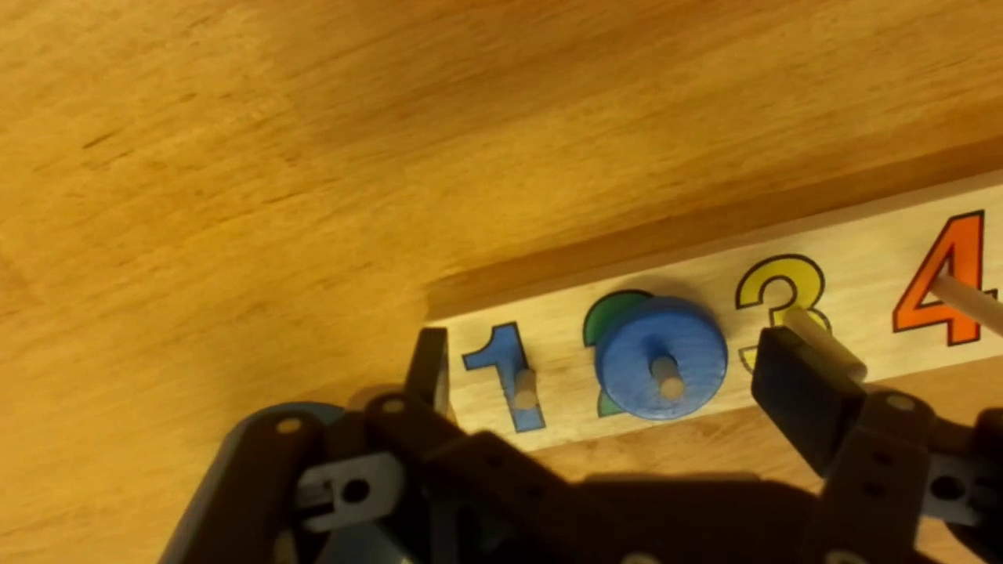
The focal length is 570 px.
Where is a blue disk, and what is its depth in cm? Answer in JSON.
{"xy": [693, 344], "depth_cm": 16.4}
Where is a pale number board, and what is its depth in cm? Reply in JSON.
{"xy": [561, 369], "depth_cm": 18.0}
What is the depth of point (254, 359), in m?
0.194
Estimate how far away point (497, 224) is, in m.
0.174
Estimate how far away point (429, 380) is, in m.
0.127
